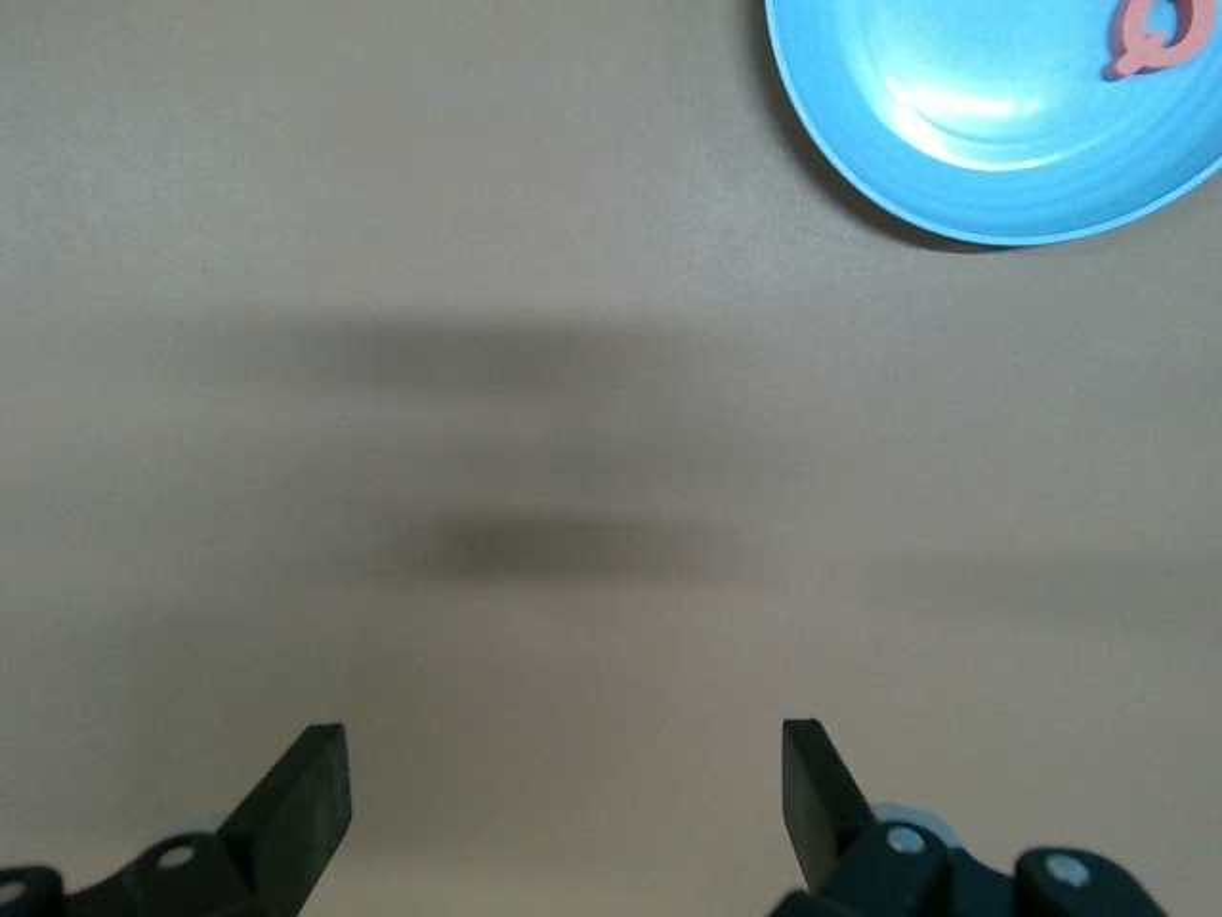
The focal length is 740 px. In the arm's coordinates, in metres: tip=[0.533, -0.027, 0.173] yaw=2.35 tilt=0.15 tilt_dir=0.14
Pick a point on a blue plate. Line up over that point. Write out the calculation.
Blue plate: pixel (974, 115)
Spot straight below the gripper: (622, 501)
Offset right in the image ≈ 0.139 m
Offset up in the image ≈ 0.158 m
Image right, in the arm's axes = (cos(yaw), sin(yaw)) = (cos(2.35), sin(2.35)) = (-0.703, 0.711)
Image up, in the arm's axes = (-sin(yaw), cos(yaw)) = (-0.711, -0.703)
Move = offset right × image right + offset up × image up = 0.139 × (-0.703, 0.711) + 0.158 × (-0.711, -0.703) = (-0.210, -0.012) m
Target = tip + move = (0.533, -0.027) + (-0.210, -0.012) = (0.323, -0.039) m
Length of the move = √((-0.210)² + (-0.012)²) = 0.210 m
Lined up before the move (within 0.02 m)? 0.210 ≥ 0.02, so no
